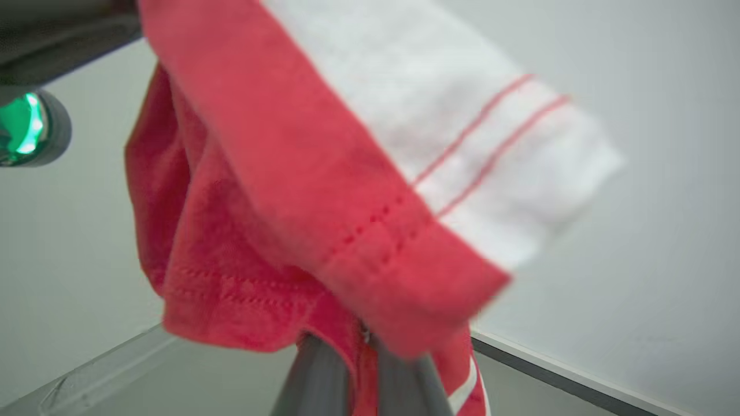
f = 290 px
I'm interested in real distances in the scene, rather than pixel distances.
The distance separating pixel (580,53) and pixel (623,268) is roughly 15 inches.
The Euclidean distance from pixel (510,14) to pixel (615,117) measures 9 inches.
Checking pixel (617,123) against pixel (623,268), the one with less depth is pixel (617,123).
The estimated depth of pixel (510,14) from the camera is 18 inches.
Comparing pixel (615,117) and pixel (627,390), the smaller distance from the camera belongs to pixel (615,117).
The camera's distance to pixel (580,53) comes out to 17 inches.
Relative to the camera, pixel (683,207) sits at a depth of 16 inches.
